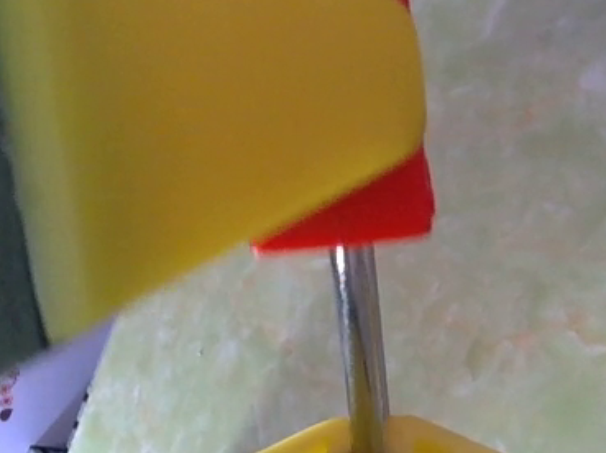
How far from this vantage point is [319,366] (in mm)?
411

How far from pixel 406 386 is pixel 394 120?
1.013 ft

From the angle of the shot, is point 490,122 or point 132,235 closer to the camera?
point 132,235

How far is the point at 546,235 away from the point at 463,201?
0.06 metres

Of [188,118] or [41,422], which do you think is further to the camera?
[41,422]

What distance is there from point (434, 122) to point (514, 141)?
0.07 m

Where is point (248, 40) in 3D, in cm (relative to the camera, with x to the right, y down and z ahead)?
(-0.4, -1.5, 5.0)

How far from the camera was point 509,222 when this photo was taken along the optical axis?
329mm

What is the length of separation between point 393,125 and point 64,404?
77.9 cm

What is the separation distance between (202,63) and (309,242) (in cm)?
2.4

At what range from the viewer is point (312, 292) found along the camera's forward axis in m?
0.44

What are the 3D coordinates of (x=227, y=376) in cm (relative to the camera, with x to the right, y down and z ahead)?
(-5.5, 11.1, 48.8)

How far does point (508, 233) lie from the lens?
32.7cm

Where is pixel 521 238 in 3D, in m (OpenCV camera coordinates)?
(0.112, 0.006, 0.320)

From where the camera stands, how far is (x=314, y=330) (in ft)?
1.40

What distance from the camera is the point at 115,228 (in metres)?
0.04

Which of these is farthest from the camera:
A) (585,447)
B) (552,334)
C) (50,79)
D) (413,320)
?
(413,320)

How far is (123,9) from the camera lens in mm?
45

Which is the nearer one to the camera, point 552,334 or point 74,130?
point 74,130

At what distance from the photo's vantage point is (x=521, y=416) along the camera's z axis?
0.29 metres

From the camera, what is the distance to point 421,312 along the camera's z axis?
1.174 feet

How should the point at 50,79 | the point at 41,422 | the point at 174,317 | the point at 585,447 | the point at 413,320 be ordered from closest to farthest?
the point at 50,79, the point at 585,447, the point at 413,320, the point at 174,317, the point at 41,422

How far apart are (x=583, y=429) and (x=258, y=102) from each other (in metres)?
0.27
